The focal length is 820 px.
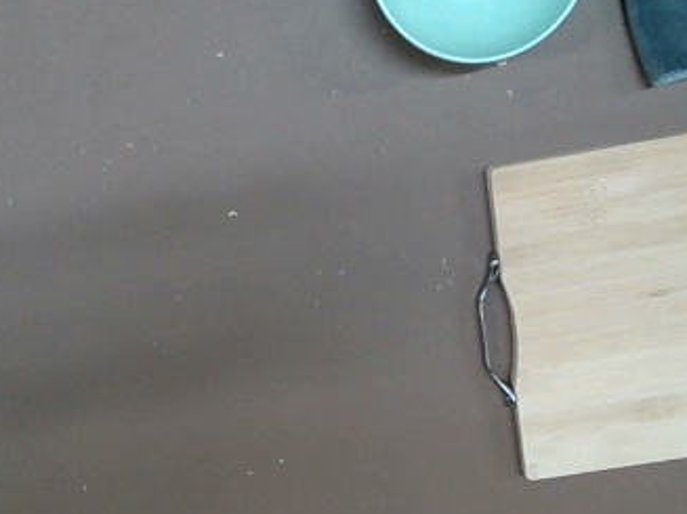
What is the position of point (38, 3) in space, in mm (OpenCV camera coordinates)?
(-205, -171, 542)

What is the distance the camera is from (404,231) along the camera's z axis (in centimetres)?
58.0

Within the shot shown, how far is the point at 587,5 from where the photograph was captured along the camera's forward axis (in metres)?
0.551

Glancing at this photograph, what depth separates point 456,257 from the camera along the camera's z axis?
58.5 centimetres

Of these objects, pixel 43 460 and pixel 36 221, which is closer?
pixel 36 221

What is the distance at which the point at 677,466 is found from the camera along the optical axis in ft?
2.034

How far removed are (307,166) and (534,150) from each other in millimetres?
156

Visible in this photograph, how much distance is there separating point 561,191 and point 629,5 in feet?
0.416

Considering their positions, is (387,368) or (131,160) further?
(387,368)

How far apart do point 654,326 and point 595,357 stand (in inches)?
1.81

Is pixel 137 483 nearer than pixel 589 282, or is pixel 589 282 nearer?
pixel 589 282

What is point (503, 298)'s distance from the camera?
0.588 m

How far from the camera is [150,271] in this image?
1.911 ft

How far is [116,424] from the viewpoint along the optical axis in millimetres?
608

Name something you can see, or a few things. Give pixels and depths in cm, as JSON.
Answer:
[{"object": "cutting board", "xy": [685, 313], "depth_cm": 58.5}]

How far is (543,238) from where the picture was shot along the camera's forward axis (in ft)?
1.873

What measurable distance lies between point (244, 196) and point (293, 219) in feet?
0.124

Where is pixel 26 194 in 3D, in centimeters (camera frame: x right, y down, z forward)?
(-22.6, -4.5, 56.8)
